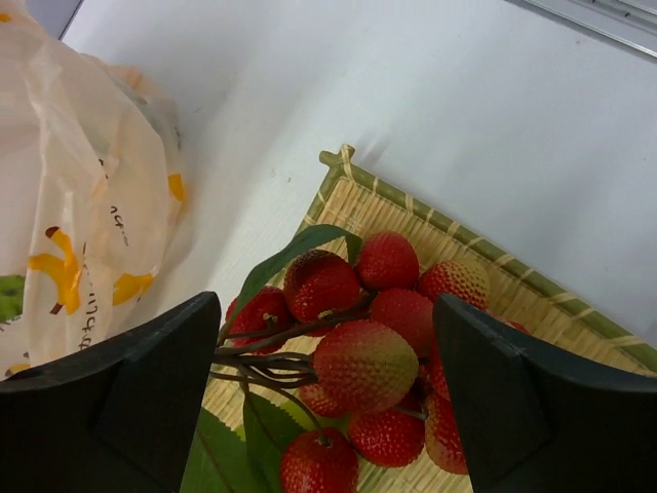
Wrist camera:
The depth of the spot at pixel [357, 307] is 21 cm.
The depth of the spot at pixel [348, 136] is 27 cm.
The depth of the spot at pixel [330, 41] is 29 cm.
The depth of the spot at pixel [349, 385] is 16 cm.
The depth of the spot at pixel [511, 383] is 8 cm.
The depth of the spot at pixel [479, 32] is 24 cm.
